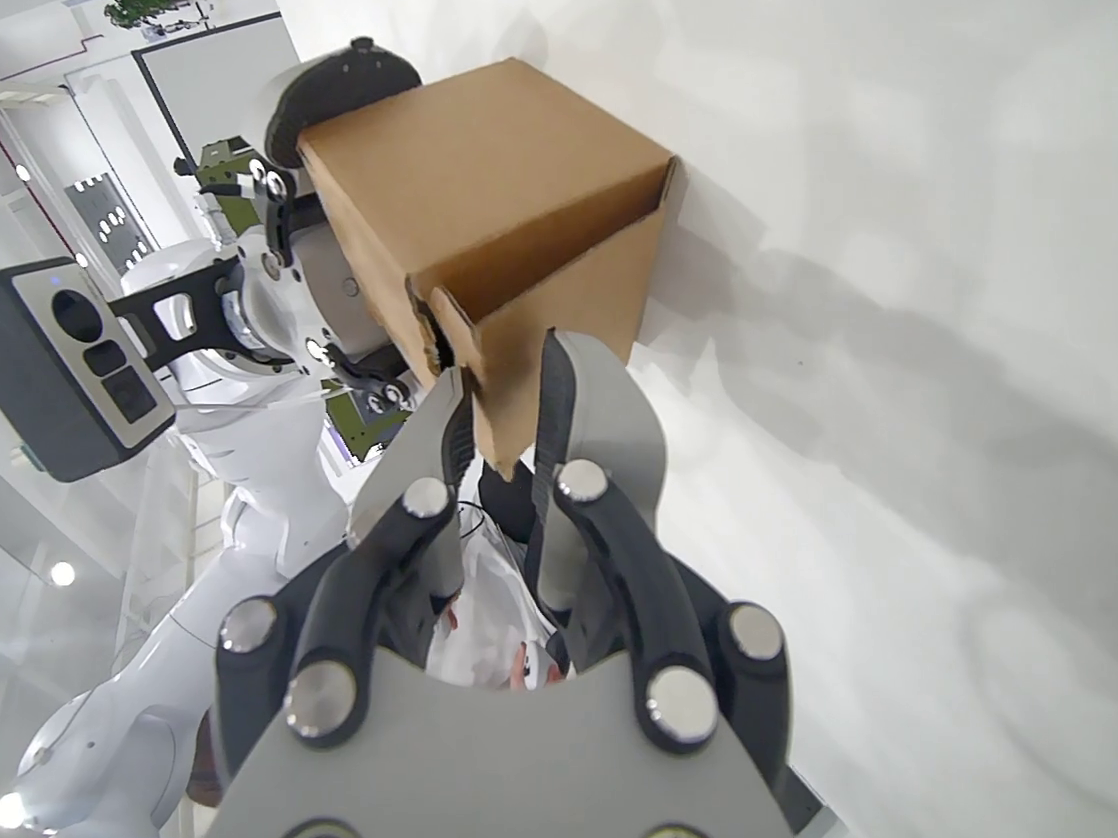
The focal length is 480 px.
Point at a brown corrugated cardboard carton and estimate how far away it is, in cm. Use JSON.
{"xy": [489, 205], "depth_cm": 11.9}
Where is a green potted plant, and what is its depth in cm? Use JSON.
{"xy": [138, 4], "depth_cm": 445.8}
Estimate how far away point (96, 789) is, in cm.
36.9
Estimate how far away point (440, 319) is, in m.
0.12
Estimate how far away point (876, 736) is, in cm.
17.0
